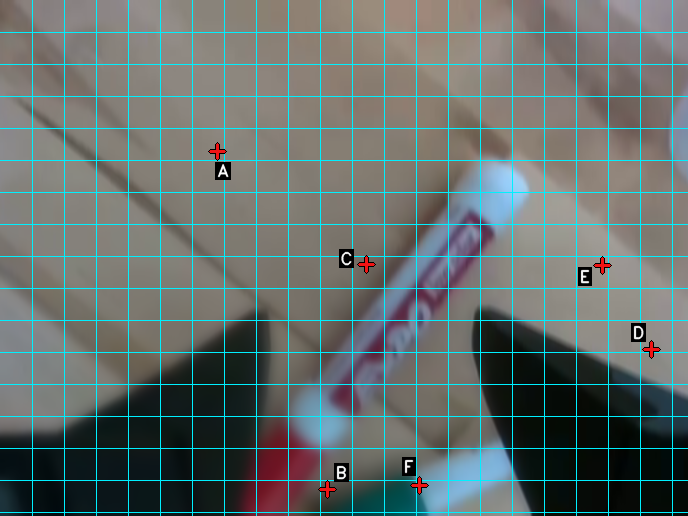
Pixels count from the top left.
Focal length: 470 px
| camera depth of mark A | 14.0 cm. |
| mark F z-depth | 13.3 cm. |
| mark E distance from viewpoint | 14.5 cm. |
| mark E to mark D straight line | 3.0 cm. |
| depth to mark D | 14.6 cm. |
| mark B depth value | 14.1 cm. |
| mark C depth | 14.2 cm. |
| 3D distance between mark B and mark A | 10.8 cm. |
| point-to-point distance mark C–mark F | 6.5 cm. |
